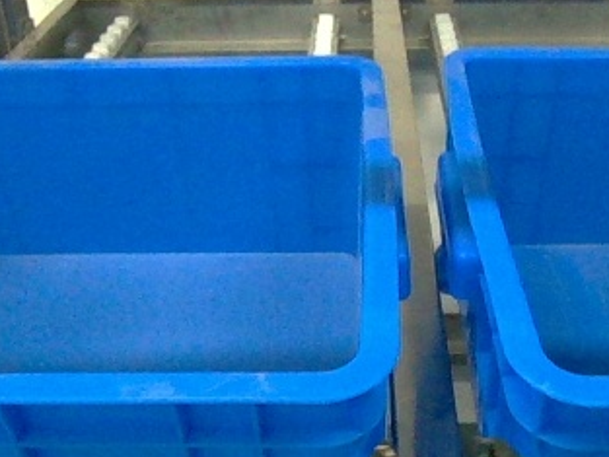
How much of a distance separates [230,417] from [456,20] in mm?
953

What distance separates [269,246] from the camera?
23.96 inches

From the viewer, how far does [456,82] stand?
1.597 feet

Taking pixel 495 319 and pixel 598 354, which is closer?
pixel 495 319

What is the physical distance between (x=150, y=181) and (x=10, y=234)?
12.2 cm

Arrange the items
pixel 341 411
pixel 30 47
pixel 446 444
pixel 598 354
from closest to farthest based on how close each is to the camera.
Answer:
pixel 341 411
pixel 446 444
pixel 598 354
pixel 30 47

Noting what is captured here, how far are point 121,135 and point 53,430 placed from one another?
31.0cm

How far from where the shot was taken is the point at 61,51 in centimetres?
107.4

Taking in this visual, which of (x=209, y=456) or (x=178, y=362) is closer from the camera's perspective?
(x=209, y=456)

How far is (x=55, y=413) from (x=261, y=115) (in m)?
0.308

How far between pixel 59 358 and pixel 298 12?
0.734m

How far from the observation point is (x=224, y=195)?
1.929ft

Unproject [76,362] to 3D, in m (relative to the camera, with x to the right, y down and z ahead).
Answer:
(-0.150, 0.090, 0.530)

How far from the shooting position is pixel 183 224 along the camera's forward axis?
604 mm

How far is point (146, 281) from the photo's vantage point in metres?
0.594

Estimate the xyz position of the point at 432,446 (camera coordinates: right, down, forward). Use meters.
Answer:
(0.071, 0.122, 0.425)

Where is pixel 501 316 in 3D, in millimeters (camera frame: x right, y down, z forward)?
(77, 34, 300)

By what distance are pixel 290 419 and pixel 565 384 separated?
0.324 feet

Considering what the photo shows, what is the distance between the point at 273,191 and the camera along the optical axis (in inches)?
22.92

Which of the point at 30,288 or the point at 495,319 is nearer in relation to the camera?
the point at 495,319

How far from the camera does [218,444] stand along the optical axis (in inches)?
11.32

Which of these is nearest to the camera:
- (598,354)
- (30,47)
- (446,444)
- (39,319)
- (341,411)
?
(341,411)

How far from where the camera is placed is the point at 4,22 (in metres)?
0.987
